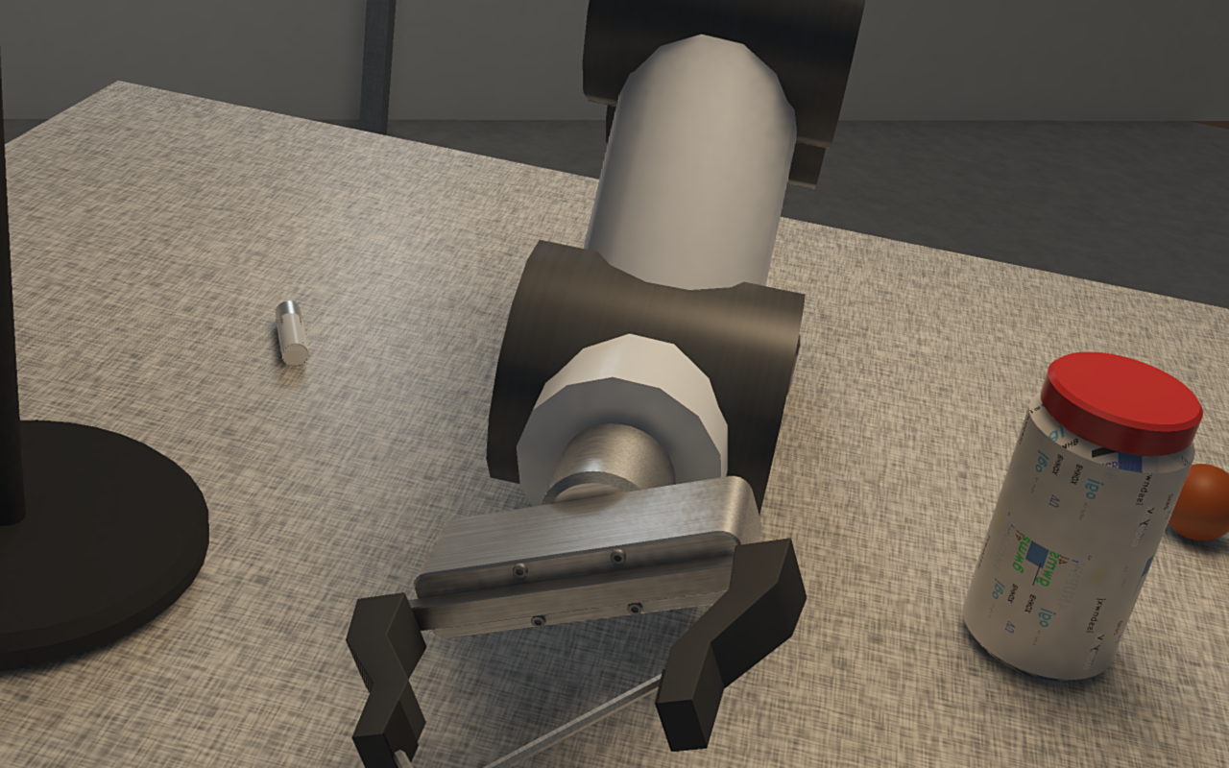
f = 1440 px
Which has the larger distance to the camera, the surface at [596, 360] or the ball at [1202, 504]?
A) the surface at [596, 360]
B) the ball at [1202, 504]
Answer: B)
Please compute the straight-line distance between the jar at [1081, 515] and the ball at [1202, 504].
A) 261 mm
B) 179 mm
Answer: B)
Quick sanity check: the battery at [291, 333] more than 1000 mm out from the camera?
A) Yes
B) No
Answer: B)
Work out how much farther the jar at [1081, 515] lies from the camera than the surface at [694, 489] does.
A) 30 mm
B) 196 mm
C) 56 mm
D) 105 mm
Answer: D)
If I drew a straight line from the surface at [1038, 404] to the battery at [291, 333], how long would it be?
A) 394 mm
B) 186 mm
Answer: A)
